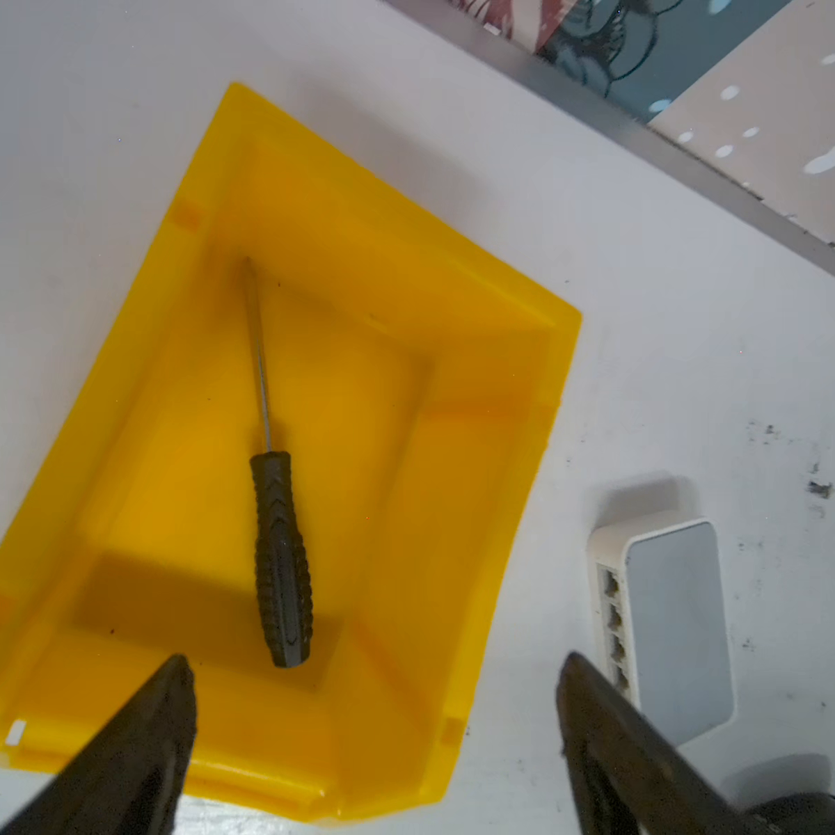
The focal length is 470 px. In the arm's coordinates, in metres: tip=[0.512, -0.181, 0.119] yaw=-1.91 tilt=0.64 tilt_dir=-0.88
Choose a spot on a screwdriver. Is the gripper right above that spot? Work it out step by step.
Screwdriver: at (282, 557)
Where the gripper would land: (284, 572)
Gap right in the image ≈ -0.001 m
Gap up in the image ≈ 0.005 m
Image right, in the arm's axes = (cos(yaw), sin(yaw)) = (cos(-1.91), sin(-1.91)) = (-0.333, -0.943)
Image up, in the arm's axes = (-sin(yaw), cos(yaw)) = (0.943, -0.333)
Move = gap right · image right + gap up · image up = -0.001 · (-0.333, -0.943) + 0.005 · (0.943, -0.333) = (0.005, -0.001) m
Goal = tip + move = (0.512, -0.181) + (0.005, -0.001) = (0.517, -0.182) m
Distance to move = √(0.005² + (-0.001)²) = 0.005 m
Lined up (within 0.02 m)? 0.005 < 0.02, so yes
